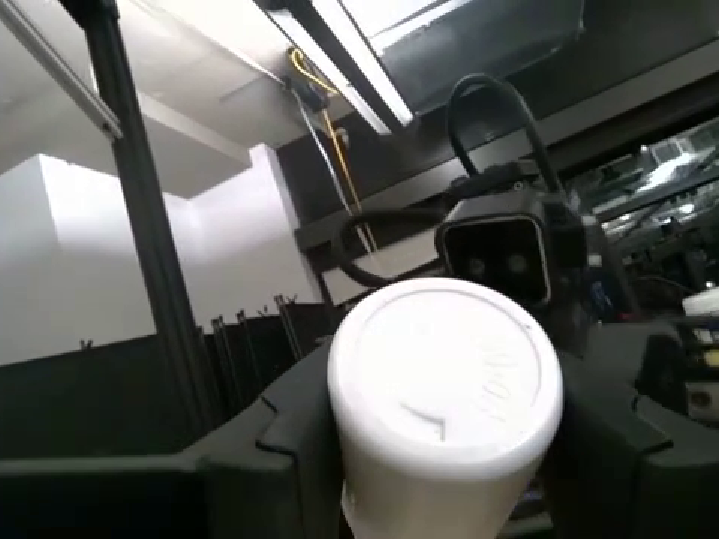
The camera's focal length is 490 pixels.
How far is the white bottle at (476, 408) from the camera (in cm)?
7.8
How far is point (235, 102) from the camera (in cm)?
367.7
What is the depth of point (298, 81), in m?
3.705
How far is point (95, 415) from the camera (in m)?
2.209
